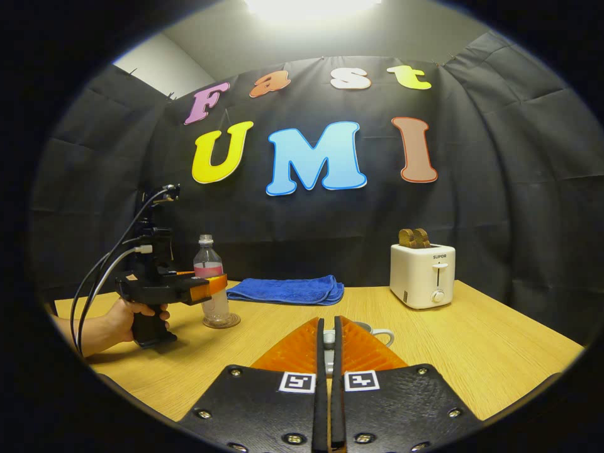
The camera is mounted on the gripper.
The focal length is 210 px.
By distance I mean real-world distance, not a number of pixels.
The spot at (202, 177) and the spot at (491, 303) are 108.1 centimetres apart.
Comparing the spot at (491, 303) with the spot at (473, 239), the object at greater depth is the spot at (473, 239).
In the comparison between the spot at (488, 234) and the spot at (254, 111), the closer to the camera is the spot at (488, 234).
